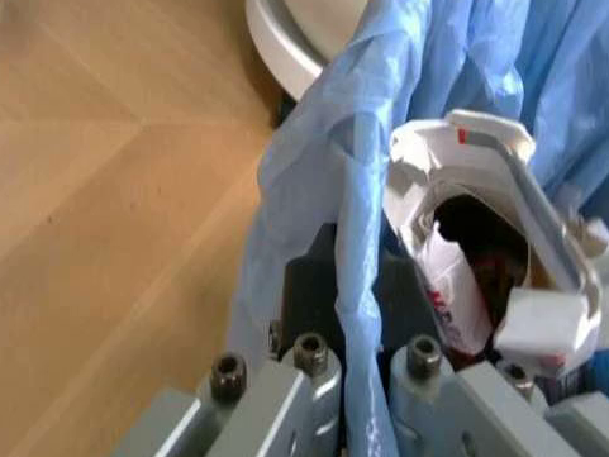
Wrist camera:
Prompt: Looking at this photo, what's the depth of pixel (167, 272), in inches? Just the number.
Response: 18.6

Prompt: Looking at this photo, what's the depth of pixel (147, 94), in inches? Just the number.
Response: 22.9

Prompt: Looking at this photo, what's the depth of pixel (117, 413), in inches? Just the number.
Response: 15.8

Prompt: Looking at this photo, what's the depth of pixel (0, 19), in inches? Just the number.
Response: 23.3

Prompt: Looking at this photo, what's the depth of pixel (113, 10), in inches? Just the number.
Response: 25.2

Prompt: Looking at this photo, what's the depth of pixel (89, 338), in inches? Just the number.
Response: 16.8

